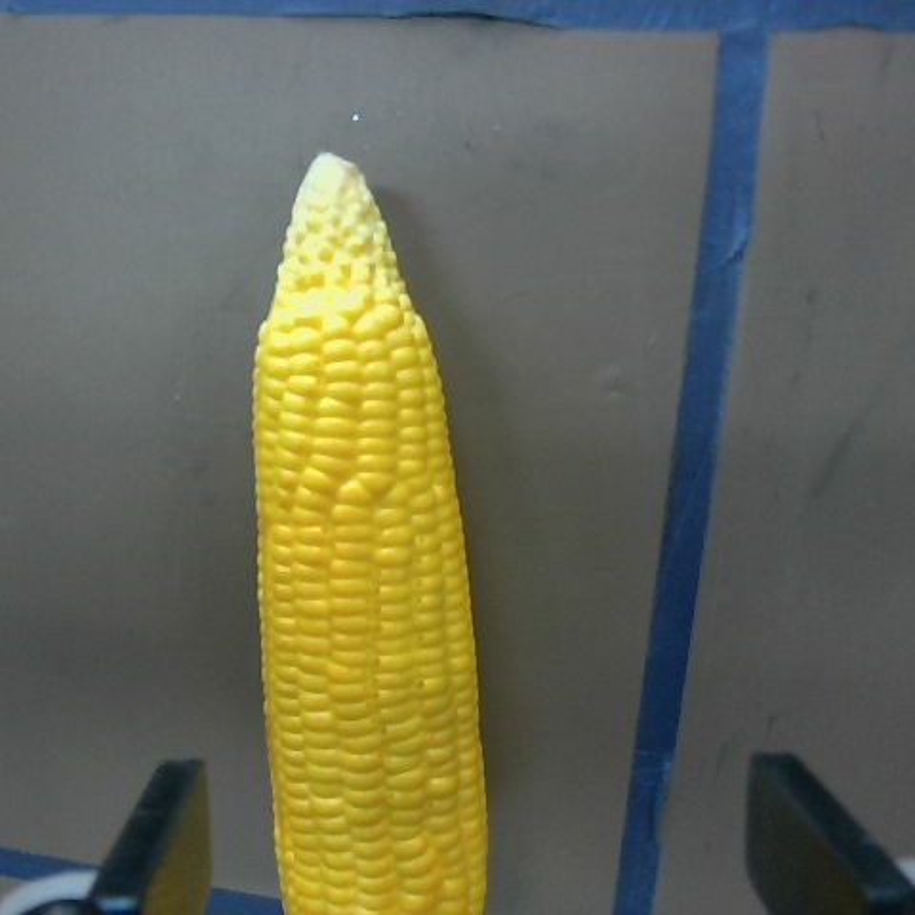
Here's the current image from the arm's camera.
> With respect to the gripper, is the corn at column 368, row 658 located on the left or on the right?
Easy: left.
> What is the forward (approach-axis) distance from the jaw tips to the corn?
Roughly 2 centimeters.
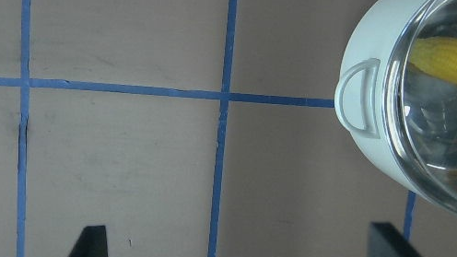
> With respect to the gripper, is the lid located on the left or on the right?
Easy: right.
> What is the forward (approach-axis) distance from the jaw tips to the lid?
Roughly 31 centimeters.
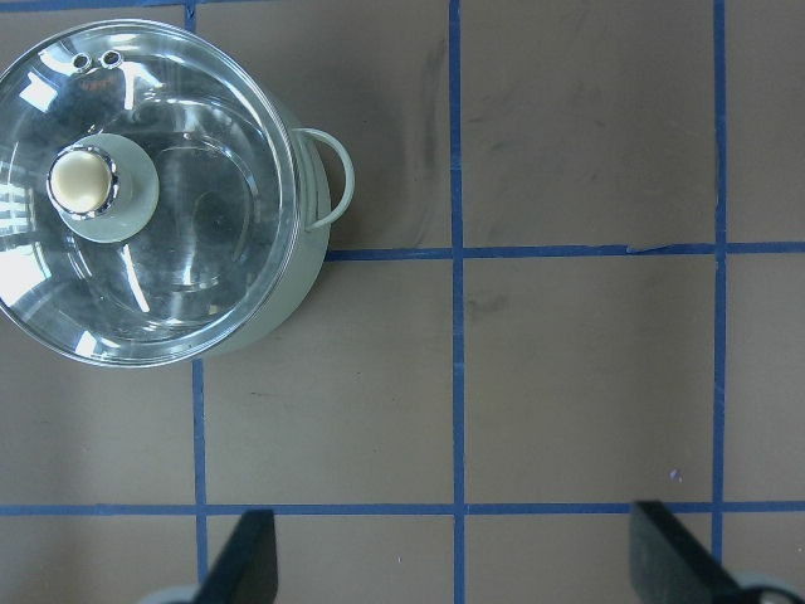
> With respect to the gripper, is the lid located on the left or on the right?
Easy: left.
> What is the forward (approach-axis) distance from the jaw tips to the lid?
Roughly 22 centimeters.
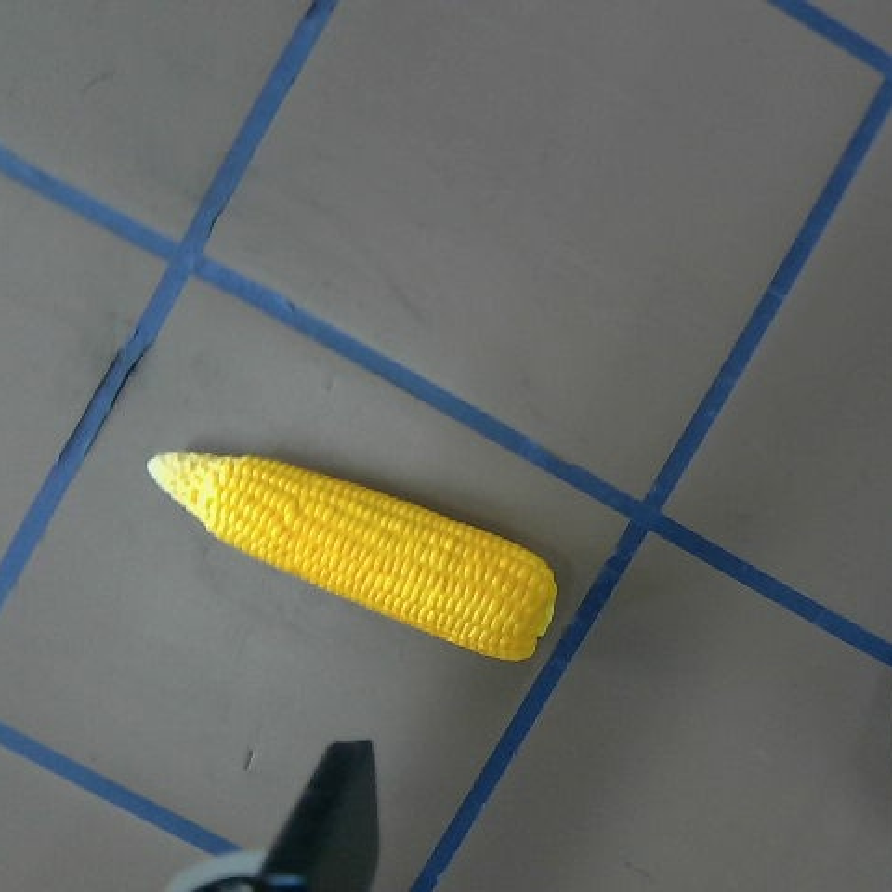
> With respect to the gripper, is the corn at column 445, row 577 located on the left or on the right?
Easy: left.
> What is the forward (approach-axis) distance from the jaw tips to the corn?
Roughly 19 centimeters.
